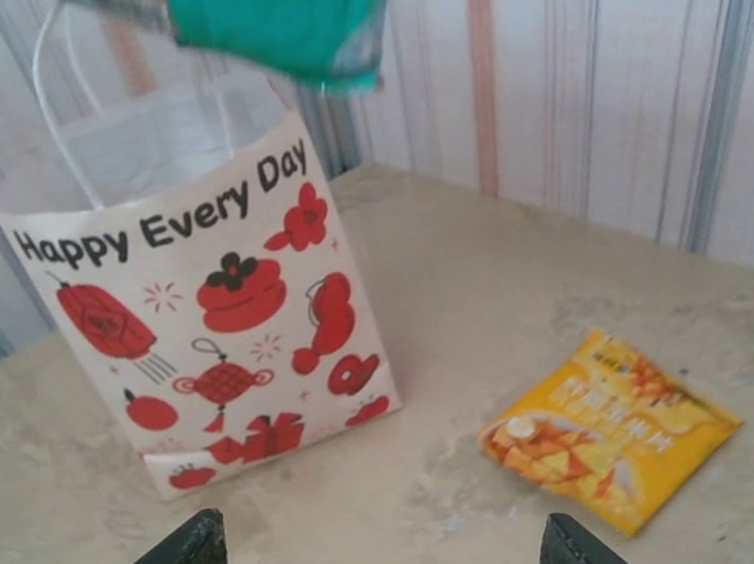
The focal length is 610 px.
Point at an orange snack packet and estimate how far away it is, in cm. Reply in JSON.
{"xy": [610, 434], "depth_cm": 43.9}
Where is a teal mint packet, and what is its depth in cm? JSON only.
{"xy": [310, 26], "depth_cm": 21.6}
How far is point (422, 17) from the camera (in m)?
0.721
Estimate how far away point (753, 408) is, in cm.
45.5
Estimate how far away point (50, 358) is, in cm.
67.5
